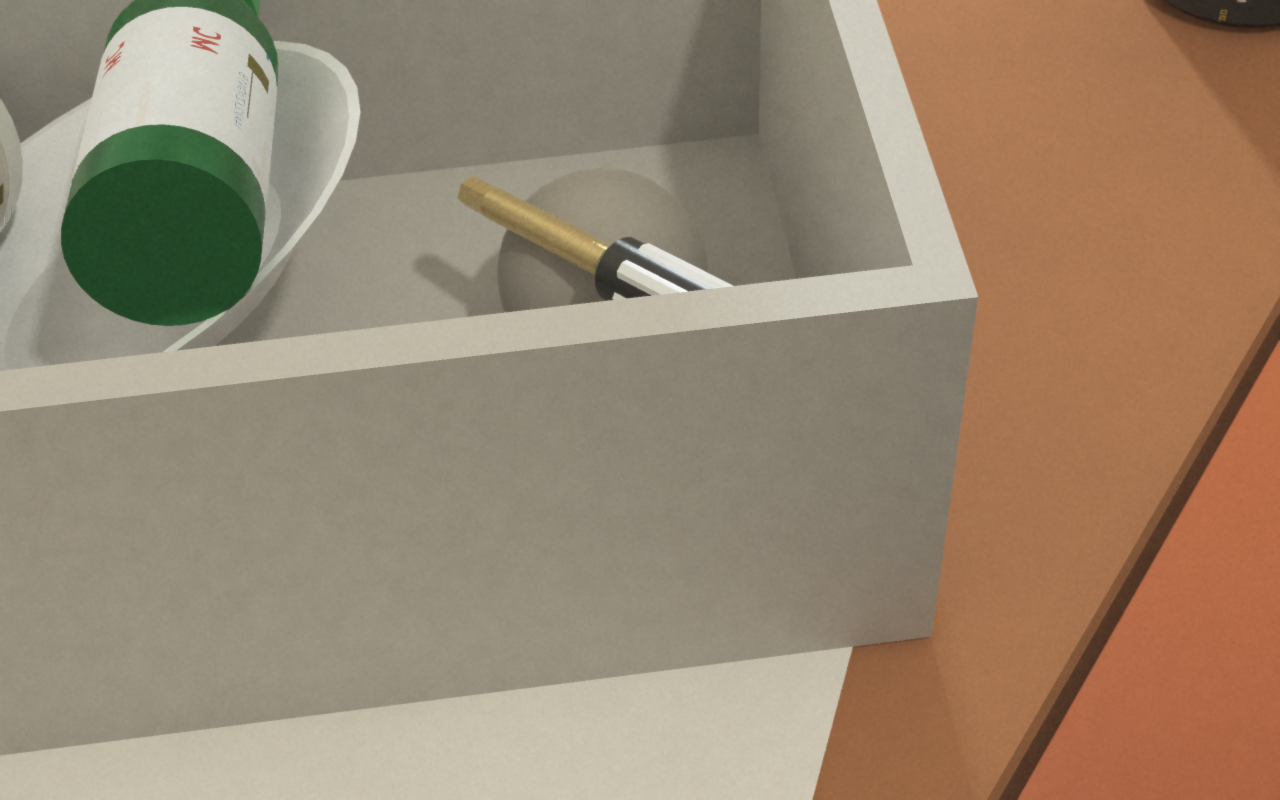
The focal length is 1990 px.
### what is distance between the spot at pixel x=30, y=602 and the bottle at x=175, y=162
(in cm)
10.2 cm

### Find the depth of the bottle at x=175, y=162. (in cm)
42.0 cm

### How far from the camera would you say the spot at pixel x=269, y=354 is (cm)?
39.8 cm

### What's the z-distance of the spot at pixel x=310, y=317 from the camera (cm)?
56.8 cm

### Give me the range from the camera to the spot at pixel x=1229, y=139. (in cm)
61.3 cm

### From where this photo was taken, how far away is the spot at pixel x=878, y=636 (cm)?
49.0 cm

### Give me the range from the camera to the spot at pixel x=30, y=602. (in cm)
43.6 cm

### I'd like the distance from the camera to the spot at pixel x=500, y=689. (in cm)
48.5 cm

